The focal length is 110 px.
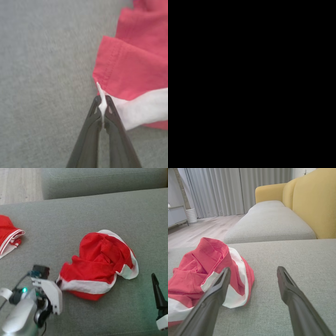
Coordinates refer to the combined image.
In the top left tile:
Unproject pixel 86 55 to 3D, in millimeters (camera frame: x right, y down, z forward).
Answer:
(3, -32, 130)

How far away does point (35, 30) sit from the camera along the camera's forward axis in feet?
0.458

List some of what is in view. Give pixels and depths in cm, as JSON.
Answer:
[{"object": "garment", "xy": [163, 70], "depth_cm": 9.1}]

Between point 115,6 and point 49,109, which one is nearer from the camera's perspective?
point 49,109

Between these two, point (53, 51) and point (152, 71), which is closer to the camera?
point (152, 71)

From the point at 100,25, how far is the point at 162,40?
0.077m

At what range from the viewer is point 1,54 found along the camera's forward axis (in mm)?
128

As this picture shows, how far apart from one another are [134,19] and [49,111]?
0.118m

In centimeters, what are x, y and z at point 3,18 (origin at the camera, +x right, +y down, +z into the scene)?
(-9.2, -7.6, 14.5)

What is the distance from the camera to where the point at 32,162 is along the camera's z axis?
98 millimetres

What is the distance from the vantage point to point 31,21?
0.144m

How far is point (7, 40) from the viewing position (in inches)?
5.27

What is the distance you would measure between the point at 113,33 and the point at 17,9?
0.121 meters

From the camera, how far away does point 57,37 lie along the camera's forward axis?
0.137 meters

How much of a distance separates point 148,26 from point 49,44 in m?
0.105

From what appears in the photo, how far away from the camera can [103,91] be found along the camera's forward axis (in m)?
0.105

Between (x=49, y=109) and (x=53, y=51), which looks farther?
(x=53, y=51)

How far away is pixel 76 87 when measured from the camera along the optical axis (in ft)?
0.386
